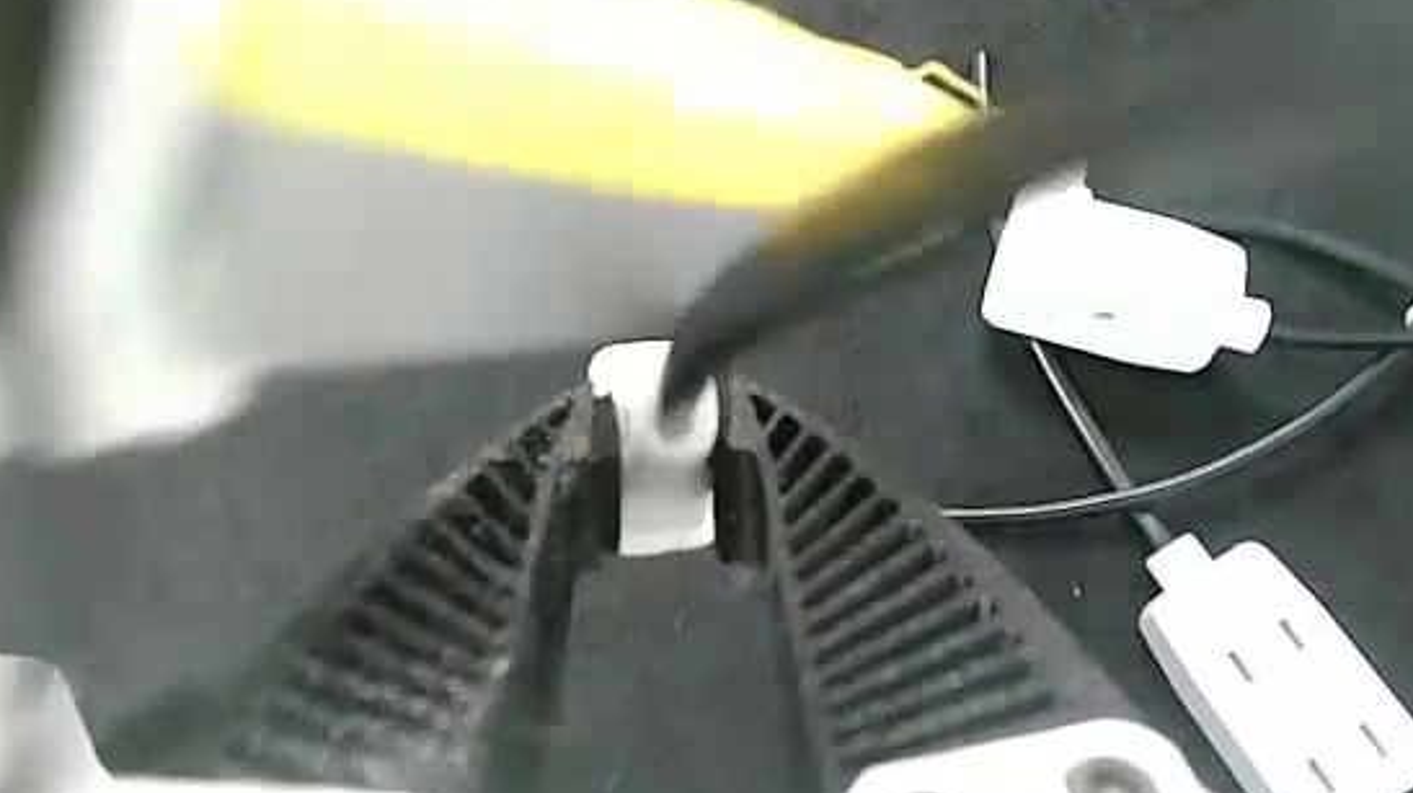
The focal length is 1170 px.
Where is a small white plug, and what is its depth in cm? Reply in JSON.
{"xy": [660, 455], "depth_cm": 12.8}
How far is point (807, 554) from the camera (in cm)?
10.4
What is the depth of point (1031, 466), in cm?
25.9
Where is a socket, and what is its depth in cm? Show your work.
Location: (1290, 683)
Edge pixels: (1202, 730), (1343, 629)
Apparent size = sqrt((1343 - 1202)^2 + (730 - 629)^2) = 173 px
Physical size ≈ 3.3 cm
Distance from the camera = focal length * physical size / apparent size = 1170 * 3.3 / 173 = 22.3 cm
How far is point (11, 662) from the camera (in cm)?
25.0
